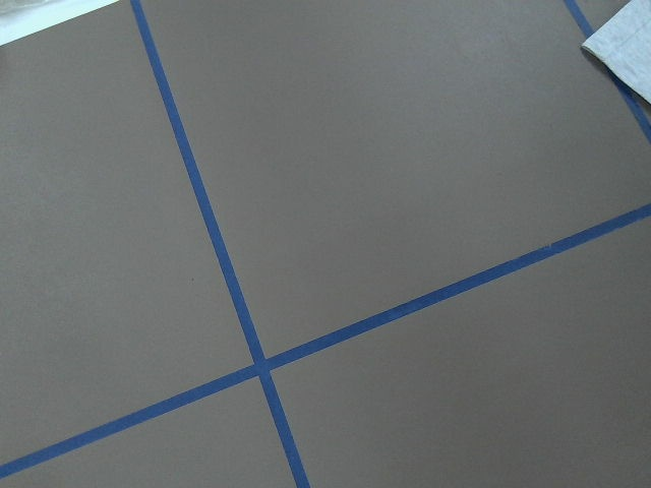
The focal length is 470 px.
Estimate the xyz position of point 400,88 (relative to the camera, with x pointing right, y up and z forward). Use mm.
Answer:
(71, 150, 450)

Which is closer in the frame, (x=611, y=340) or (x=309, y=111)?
(x=611, y=340)

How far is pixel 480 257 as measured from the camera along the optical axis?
0.411 metres

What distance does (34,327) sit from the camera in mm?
416

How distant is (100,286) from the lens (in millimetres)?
422

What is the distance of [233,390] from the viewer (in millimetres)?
397

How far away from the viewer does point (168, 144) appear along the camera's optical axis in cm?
44.9

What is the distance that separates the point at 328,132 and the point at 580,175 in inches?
9.09

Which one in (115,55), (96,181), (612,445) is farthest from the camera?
(115,55)

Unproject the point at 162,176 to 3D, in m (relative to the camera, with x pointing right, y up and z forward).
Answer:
(-0.153, 0.066, 0.442)

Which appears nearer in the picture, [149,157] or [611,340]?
[611,340]

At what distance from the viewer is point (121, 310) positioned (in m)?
0.416

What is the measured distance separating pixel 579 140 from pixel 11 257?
1.737 ft

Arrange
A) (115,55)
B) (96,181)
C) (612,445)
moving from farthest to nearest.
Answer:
(115,55)
(96,181)
(612,445)

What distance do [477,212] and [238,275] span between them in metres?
0.219

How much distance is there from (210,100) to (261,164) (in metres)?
0.085

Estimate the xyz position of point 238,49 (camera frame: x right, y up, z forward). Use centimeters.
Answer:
(-8.7, 19.6, 46.8)

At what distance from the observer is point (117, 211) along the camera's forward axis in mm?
436

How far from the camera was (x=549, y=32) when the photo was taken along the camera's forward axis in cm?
45.7

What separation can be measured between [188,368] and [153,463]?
79 mm

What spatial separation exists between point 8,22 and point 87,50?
103 millimetres

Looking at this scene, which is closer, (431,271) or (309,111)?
(431,271)

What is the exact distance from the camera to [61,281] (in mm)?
425
